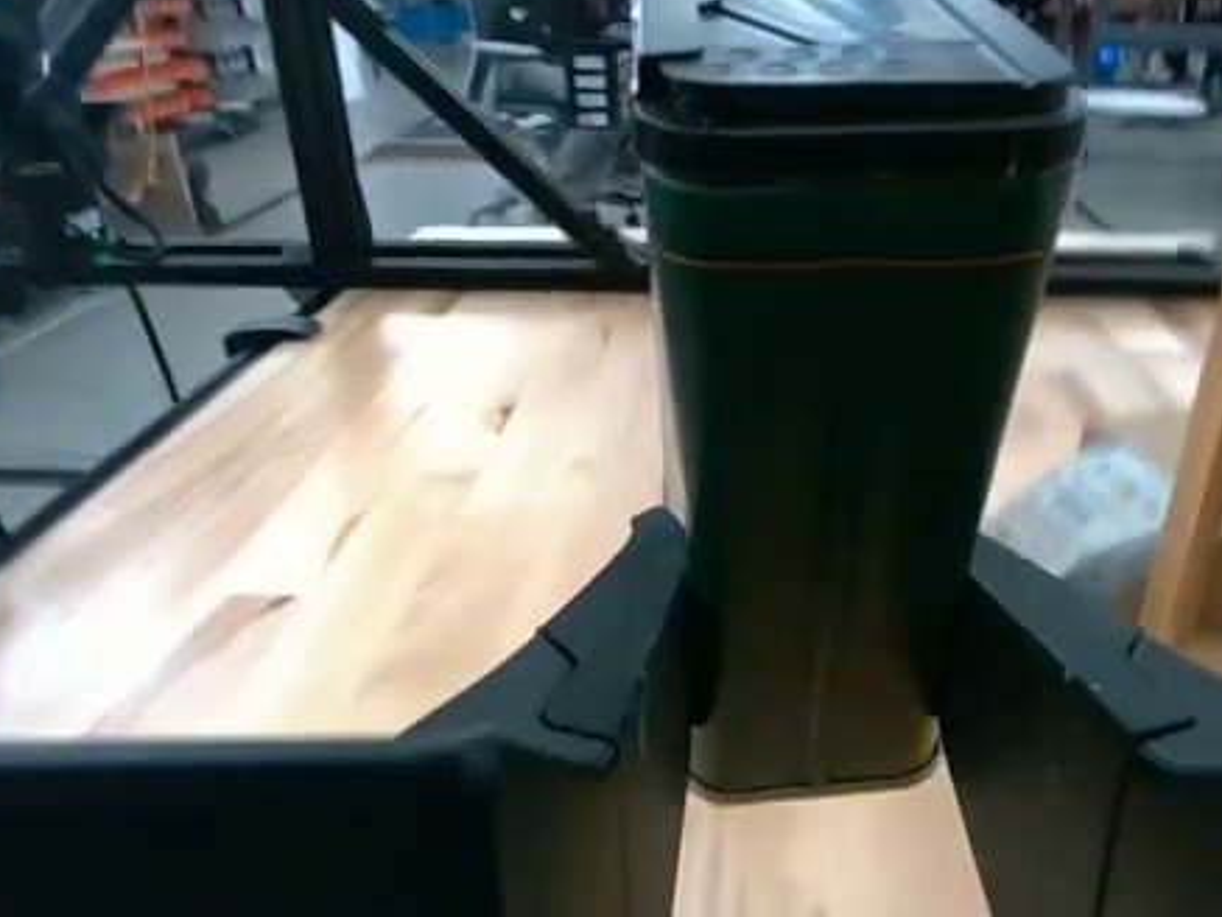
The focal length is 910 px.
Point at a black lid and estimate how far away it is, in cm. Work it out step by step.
Pixel: (826, 48)
Opposite edges: (636, 47), (1047, 47)
Apparent span = 1047 - 636 = 411 px
Physical span ~ 3.0 cm
Depth = focal length * physical span / apparent span = 910 * 3.0 / 411 = 6.6 cm
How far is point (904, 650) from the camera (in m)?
0.090
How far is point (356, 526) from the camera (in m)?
0.449
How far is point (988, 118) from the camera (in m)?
0.062
